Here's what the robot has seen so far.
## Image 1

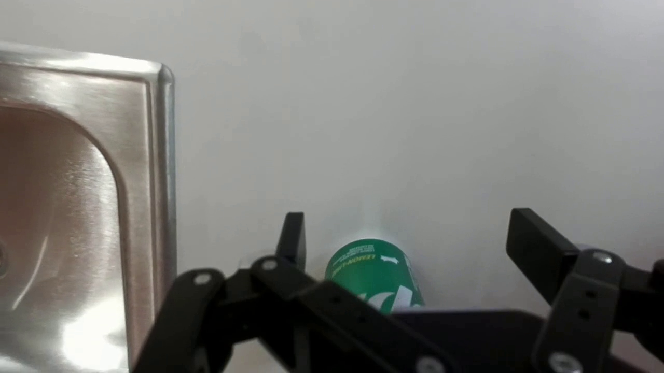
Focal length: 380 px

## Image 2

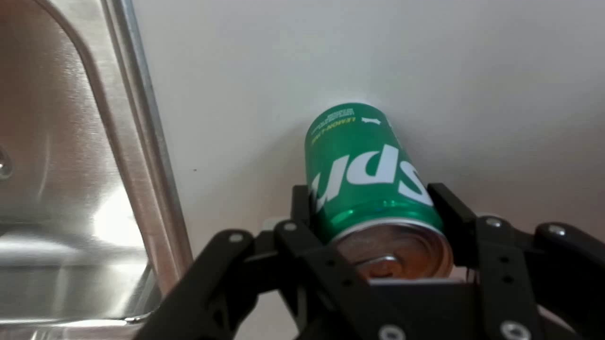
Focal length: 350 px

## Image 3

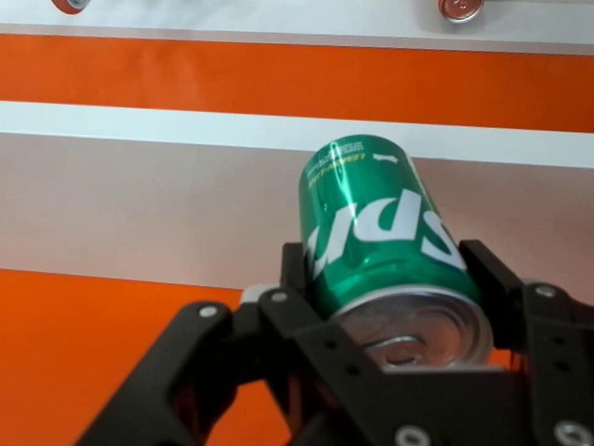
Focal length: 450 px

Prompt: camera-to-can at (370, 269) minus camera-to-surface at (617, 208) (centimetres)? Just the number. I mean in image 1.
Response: -3.2

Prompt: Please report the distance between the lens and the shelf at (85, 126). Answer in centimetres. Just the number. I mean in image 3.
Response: 27.2

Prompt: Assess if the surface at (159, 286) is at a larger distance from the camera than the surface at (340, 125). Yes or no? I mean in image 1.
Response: yes

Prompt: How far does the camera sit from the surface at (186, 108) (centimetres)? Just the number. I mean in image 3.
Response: 60.2

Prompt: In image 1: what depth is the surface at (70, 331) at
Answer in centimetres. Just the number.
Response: 26.6

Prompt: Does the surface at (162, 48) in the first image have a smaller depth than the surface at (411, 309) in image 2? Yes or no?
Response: no

